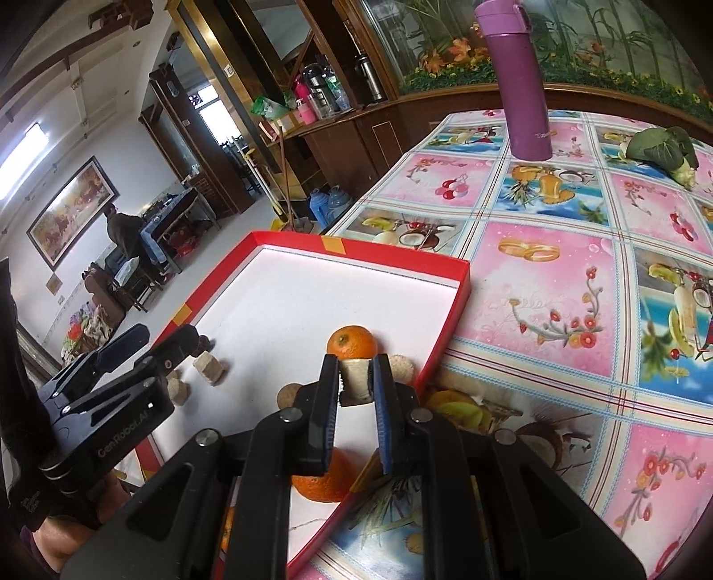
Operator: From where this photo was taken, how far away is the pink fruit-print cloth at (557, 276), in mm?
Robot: 161 millimetres, roughly.
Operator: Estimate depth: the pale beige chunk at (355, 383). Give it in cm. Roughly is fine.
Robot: 11 centimetres, roughly.
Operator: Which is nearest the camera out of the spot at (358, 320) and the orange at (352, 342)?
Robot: That would be the orange at (352, 342).
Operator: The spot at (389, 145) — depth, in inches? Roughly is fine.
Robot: Close to 51 inches.
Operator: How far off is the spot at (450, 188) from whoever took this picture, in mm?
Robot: 296 millimetres.
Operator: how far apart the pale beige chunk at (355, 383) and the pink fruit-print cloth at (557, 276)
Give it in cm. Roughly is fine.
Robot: Estimated: 17 centimetres.
